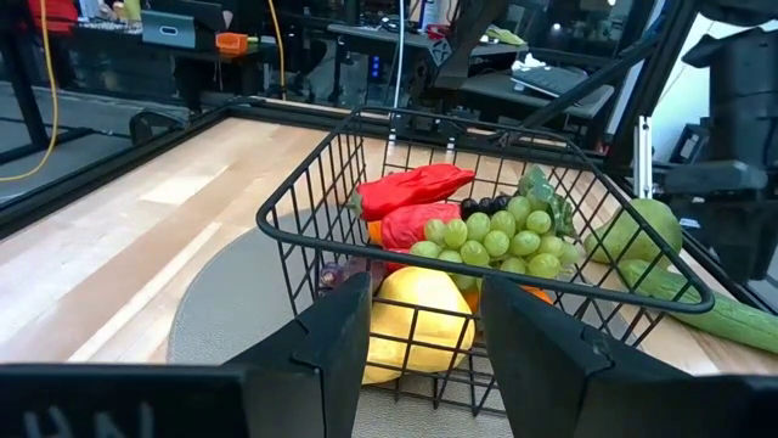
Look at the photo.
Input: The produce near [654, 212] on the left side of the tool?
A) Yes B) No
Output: B
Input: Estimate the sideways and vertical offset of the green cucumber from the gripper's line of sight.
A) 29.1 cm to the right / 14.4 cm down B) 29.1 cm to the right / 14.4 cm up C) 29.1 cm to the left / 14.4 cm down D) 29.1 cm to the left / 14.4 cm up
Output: A
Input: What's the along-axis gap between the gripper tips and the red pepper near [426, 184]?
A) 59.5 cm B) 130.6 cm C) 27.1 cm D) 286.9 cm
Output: C
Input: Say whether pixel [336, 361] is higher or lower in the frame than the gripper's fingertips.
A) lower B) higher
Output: A
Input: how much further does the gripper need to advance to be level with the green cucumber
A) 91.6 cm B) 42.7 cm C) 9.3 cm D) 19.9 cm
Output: D
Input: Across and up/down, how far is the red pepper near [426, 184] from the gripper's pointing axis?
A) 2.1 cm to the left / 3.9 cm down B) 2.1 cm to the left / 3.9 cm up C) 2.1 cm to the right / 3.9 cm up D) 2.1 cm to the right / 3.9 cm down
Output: D
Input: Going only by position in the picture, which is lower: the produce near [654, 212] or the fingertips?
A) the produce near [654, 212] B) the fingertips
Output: B
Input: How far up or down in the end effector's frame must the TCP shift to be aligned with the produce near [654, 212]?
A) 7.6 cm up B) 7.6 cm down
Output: B
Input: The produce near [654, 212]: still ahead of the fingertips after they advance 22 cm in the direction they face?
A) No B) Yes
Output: B
